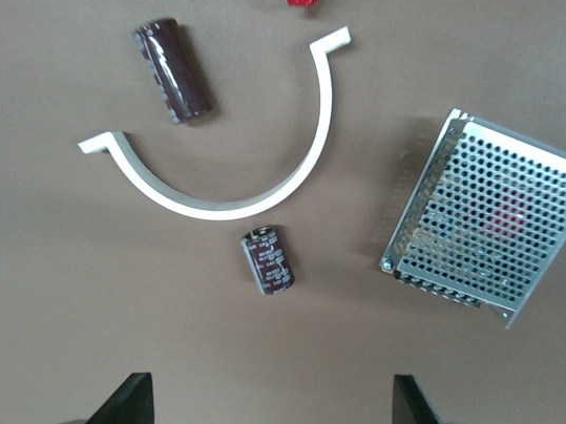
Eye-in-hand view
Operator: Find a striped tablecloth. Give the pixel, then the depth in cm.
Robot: There isn't a striped tablecloth in this view.
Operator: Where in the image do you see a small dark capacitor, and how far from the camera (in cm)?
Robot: (270,261), 31 cm
